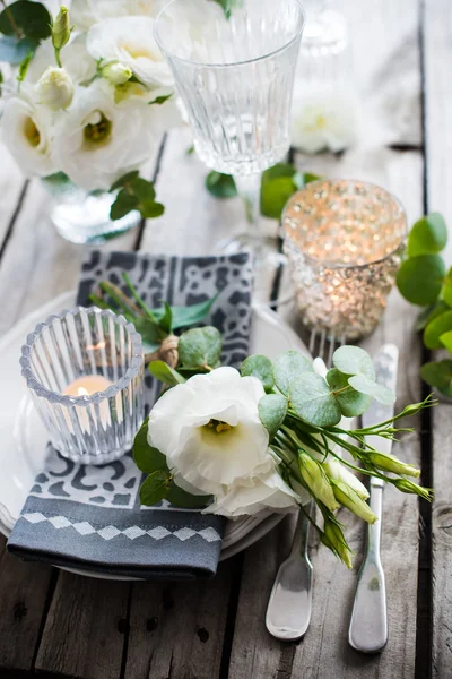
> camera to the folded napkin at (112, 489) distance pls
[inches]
26.5 inches
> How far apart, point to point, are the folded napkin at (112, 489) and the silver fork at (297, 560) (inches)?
4.6 inches
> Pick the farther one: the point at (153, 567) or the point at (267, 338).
The point at (267, 338)
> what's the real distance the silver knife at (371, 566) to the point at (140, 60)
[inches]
13.0 inches
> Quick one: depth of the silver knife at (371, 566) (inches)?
25.3 inches
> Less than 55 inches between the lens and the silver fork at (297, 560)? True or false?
True
